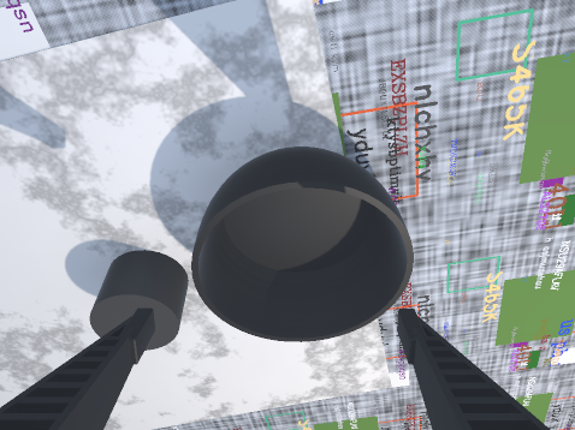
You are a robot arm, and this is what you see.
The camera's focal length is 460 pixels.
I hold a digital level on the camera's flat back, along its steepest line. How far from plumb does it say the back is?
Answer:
52°.
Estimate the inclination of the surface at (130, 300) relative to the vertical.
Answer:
89°.
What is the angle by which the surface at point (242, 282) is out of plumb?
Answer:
13°.
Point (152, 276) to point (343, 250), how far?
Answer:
112 mm.
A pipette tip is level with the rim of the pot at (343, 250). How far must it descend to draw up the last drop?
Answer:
44 mm.
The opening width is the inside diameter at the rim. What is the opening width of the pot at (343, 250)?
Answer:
102 mm.
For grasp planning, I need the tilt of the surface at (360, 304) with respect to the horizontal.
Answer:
87°.
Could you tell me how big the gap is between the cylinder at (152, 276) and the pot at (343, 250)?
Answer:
27 mm.
